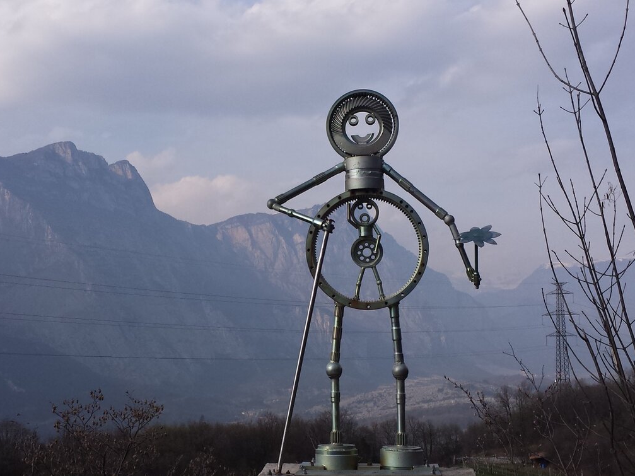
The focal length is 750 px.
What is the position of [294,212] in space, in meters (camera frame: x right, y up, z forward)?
(-0.25, 0.27, 8.00)

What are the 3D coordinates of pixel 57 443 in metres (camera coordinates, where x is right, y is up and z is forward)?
(-4.60, -3.63, 13.19)

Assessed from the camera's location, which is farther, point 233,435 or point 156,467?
point 233,435

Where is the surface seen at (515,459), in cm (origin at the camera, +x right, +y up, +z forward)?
(790, -883, 3035)

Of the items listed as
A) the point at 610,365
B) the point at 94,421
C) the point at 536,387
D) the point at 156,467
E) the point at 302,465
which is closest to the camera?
the point at 610,365

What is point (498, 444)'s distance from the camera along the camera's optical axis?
3656cm

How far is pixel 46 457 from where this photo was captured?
12.9 metres

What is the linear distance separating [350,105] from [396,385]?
302 cm

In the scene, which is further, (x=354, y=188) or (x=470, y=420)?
(x=470, y=420)

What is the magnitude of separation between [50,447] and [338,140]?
724 centimetres

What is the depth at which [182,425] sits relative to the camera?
41077 millimetres

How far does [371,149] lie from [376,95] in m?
0.62

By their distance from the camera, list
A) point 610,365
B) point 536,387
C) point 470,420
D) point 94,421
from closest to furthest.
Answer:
point 610,365 < point 536,387 < point 94,421 < point 470,420

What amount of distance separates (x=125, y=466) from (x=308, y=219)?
8.49m

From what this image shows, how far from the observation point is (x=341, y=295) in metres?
7.94

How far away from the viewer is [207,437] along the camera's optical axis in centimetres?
3941

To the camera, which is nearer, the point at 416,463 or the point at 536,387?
the point at 536,387

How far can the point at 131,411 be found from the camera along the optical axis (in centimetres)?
1205

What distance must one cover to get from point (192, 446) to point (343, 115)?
107ft

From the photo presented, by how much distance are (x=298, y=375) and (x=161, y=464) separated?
28.8 meters

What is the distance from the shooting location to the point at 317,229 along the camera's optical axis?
25.7ft

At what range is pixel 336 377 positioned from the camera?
7.69 meters

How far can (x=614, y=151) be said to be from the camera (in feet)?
9.30
